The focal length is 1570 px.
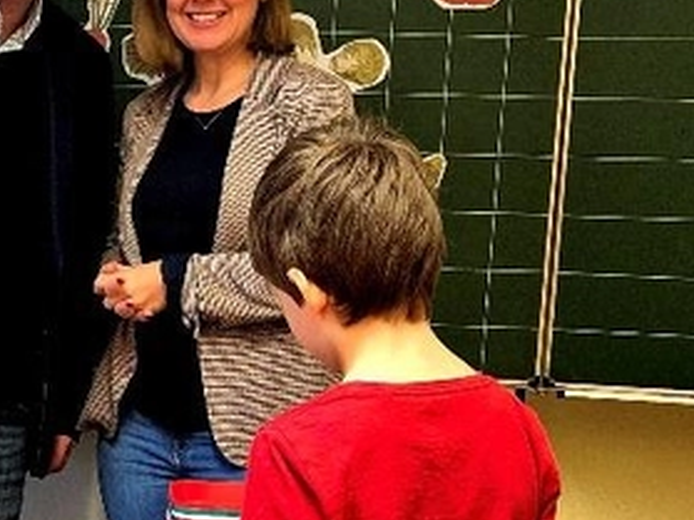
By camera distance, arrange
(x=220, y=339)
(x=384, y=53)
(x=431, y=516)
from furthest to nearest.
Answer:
1. (x=384, y=53)
2. (x=220, y=339)
3. (x=431, y=516)

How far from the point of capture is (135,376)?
2.48 meters

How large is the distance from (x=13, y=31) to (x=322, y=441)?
120cm

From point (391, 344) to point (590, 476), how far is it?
181 centimetres

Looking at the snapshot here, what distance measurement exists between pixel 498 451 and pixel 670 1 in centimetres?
159

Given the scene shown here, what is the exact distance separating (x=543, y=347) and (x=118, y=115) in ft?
2.89

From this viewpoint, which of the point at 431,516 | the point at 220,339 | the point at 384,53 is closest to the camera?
the point at 431,516

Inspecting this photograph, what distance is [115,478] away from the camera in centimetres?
248

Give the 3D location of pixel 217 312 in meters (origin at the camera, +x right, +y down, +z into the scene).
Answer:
(-0.19, 0.08, 2.29)

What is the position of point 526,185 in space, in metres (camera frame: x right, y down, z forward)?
(0.32, -0.13, 2.95)

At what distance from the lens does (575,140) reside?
2.93 metres

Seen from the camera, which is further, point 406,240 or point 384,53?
point 384,53

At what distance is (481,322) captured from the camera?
2.95 m

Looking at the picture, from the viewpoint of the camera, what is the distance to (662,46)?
2922 mm

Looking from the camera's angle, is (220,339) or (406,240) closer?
(406,240)

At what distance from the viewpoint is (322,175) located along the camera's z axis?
1592 mm

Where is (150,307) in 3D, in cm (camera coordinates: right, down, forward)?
(-29, 7, 234)

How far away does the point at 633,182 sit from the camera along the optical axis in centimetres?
294

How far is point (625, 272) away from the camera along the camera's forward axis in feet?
9.66

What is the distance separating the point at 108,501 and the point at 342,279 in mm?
1098

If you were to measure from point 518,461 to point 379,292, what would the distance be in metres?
0.21

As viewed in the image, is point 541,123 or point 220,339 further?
point 541,123

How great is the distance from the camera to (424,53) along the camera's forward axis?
2908mm
